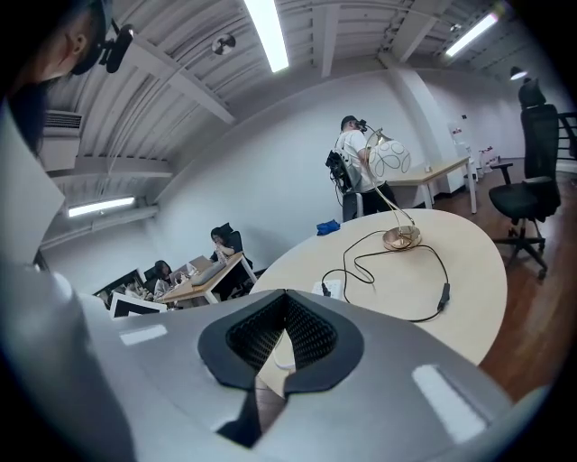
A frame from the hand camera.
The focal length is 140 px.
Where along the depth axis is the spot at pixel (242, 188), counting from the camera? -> 1.86 metres.
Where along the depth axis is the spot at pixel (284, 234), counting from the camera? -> 1.95 metres.
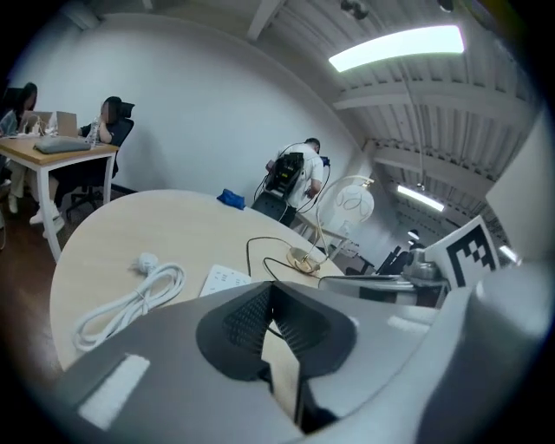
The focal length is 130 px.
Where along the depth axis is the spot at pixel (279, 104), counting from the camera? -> 1.30 metres.
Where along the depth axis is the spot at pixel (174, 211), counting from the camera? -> 0.37 metres.
